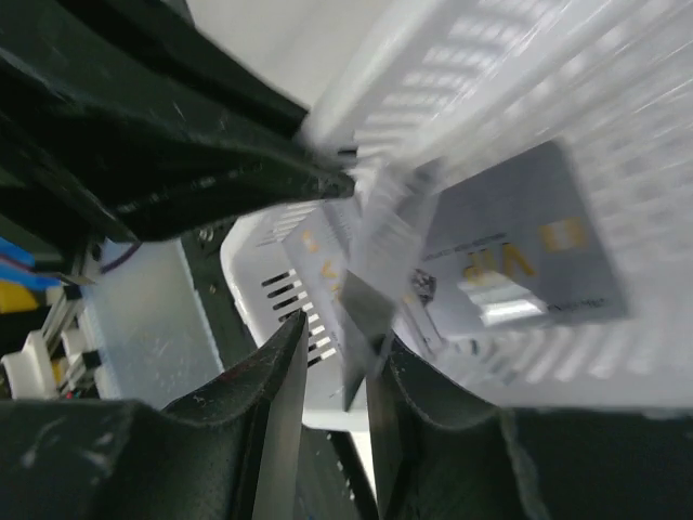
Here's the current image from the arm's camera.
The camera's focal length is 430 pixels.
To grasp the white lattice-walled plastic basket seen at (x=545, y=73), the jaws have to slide right.
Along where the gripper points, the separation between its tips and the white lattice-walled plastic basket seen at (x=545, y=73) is 9.2cm.
